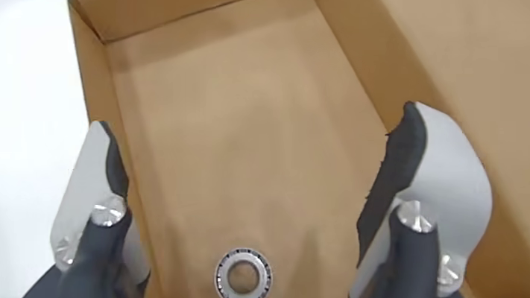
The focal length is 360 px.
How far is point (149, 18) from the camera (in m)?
0.32
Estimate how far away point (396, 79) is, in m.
0.25
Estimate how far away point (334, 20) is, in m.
0.31
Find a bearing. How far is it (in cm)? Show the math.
Position in the image: (245, 276)
Opposite edges: (215, 279), (271, 279)
Size in pixels = 271 − 215 = 56 px
Real size ≈ 3.7 cm
Depth = focal length × real size ÷ size in pixels = 360 × 3.7 ÷ 56 = 23.8 cm
